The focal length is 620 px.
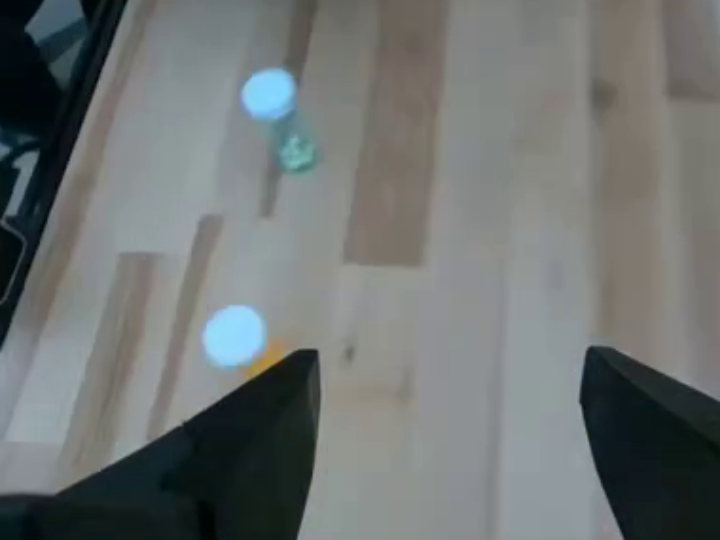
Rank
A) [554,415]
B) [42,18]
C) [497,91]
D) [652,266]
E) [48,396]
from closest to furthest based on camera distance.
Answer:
[554,415], [652,266], [48,396], [497,91], [42,18]

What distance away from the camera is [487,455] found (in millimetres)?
284

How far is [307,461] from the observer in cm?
9.5

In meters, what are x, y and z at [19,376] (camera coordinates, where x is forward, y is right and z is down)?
(0.343, -0.184, 0.058)

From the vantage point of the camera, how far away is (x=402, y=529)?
278 millimetres

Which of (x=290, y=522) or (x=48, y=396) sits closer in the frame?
(x=290, y=522)

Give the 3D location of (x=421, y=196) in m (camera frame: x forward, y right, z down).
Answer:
(0.346, 0.035, -0.042)

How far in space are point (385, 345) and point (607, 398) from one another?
0.225 meters

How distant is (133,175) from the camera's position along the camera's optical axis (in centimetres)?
38.5

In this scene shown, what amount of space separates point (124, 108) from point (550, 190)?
27.6 cm

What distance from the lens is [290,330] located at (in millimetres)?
327

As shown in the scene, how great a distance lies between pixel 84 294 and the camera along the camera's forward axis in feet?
1.170

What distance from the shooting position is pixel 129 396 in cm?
32.7

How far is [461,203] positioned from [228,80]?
17.8 cm

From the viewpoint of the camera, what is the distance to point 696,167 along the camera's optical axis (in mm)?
325

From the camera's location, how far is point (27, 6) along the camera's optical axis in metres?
1.069

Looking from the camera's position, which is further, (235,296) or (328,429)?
(235,296)

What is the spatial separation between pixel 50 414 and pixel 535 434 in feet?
0.818

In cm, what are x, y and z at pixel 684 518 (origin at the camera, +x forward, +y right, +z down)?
(7.2, 4.0, 3.0)

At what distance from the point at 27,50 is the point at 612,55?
38.11 inches

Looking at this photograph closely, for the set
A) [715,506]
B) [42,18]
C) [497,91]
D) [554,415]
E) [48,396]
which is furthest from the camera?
[42,18]

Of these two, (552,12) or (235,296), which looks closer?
(235,296)

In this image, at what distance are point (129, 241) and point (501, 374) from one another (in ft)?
0.738
